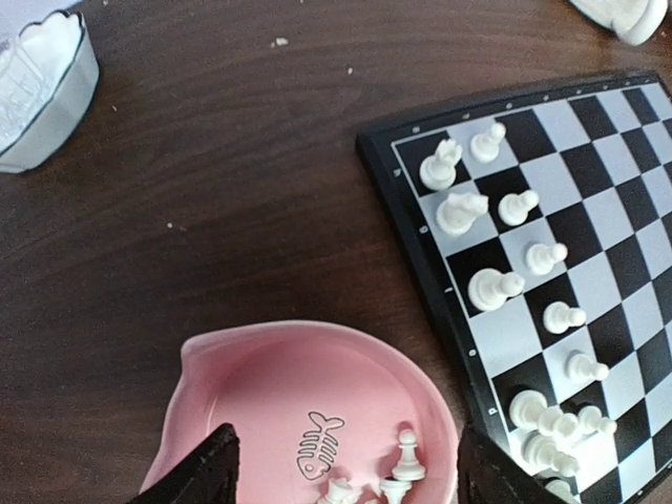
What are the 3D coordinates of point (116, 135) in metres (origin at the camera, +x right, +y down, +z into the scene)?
(-0.157, -0.086, 0.195)

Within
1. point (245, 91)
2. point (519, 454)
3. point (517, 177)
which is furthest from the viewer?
point (245, 91)

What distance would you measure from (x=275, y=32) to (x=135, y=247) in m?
0.172

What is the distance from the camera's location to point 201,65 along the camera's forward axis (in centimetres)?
20.4

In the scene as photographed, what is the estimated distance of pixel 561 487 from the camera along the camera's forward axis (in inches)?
5.51

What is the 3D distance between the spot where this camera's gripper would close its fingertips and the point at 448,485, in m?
0.069

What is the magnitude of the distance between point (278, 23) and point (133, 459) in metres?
0.301

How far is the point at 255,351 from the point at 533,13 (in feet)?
1.071

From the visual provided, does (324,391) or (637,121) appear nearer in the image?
(324,391)

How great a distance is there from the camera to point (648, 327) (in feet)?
0.514

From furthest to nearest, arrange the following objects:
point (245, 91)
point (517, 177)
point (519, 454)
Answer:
point (245, 91) > point (517, 177) > point (519, 454)

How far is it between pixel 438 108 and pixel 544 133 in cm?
6.7

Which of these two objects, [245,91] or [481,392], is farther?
[245,91]

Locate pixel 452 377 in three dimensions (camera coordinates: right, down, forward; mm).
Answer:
(55, 60, 170)

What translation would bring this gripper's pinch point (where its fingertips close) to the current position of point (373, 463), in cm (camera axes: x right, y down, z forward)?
(1.2, 4.5, 5.9)

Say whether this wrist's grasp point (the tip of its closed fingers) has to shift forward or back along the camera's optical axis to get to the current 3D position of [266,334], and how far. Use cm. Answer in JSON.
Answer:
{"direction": "forward", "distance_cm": 4.3}

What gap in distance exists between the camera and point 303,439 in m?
0.155

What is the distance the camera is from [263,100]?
0.198 meters

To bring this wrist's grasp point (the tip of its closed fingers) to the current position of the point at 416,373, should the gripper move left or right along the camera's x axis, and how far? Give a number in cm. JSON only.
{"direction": "right", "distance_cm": 2.7}

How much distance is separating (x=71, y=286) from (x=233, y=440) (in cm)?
17.0

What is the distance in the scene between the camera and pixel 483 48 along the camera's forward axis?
207mm

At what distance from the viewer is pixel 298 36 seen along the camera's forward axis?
208mm

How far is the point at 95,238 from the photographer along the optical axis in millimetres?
183

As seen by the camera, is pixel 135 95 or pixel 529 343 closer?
pixel 529 343

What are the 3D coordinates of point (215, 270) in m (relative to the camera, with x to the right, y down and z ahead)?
(-0.069, 0.005, 0.180)

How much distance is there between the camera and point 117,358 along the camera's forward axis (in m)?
0.170

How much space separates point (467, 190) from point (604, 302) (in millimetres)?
101
